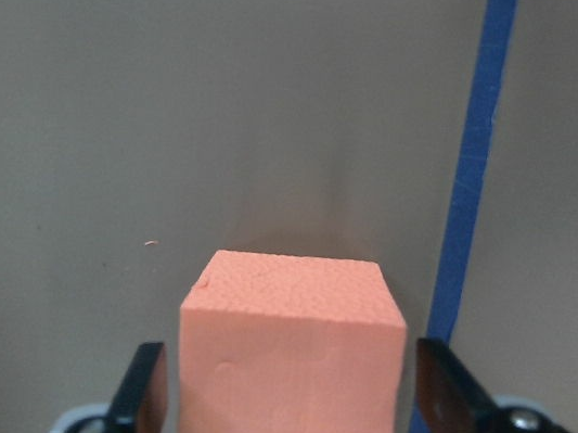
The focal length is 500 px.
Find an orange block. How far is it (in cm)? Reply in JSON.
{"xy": [291, 340], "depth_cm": 12.5}
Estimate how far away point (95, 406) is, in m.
0.199
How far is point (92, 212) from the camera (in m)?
0.191
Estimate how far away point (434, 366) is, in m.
0.135
